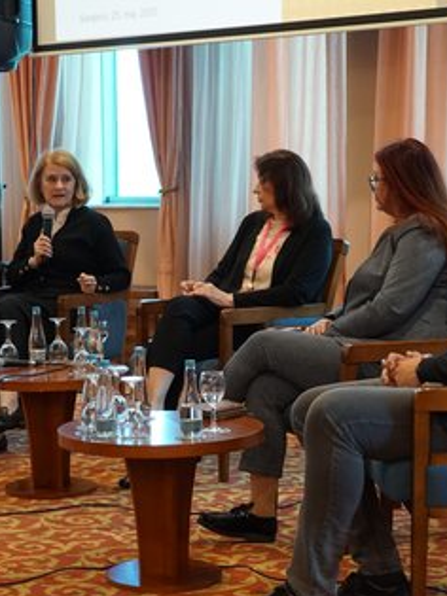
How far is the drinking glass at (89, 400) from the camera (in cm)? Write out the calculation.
Edges: (92, 372), (85, 436)
True size ≈ 18.5 cm
Size in the image = sqrt((92 - 85)^2 + (436 - 372)^2) = 64 px
Focal length ≈ 1500 px
Distance from the camera = focal length * true size / size in the image = 1500 * 18.5 / 64 = 433.6 cm
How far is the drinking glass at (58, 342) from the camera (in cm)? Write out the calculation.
Edges: (58, 317), (58, 362)
True size ≈ 17.7 cm
Size in the image = 362 - 317 = 45 px
Distance from the camera = focal length * true size / size in the image = 1500 * 17.7 / 45 = 590.0 cm
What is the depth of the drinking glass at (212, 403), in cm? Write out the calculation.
Edges: (211, 370), (211, 432)
True size ≈ 17.7 cm
Size in the image = 432 - 370 = 62 px
Distance from the camera = focal length * true size / size in the image = 1500 * 17.7 / 62 = 428.2 cm
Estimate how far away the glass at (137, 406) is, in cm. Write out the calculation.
Edges: (134, 375), (136, 439)
True size ≈ 18.1 cm
Size in the image = sqrt((136 - 134)^2 + (439 - 375)^2) = 64 px
Distance from the camera = focal length * true size / size in the image = 1500 * 18.1 / 64 = 424.2 cm
